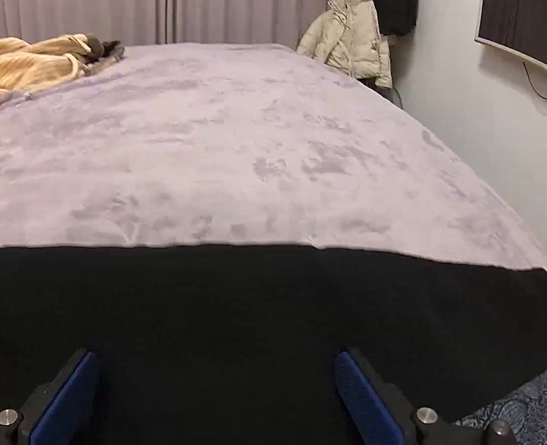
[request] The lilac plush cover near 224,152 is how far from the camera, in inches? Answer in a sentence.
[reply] Its depth is about 11.9 in.
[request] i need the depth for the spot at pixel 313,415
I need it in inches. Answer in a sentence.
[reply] I'd estimate 4.2 in.
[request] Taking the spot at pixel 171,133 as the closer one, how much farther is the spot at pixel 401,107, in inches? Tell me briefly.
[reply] Estimated 51.9 in.
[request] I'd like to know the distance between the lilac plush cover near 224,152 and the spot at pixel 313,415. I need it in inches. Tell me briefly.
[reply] ~10.0 in
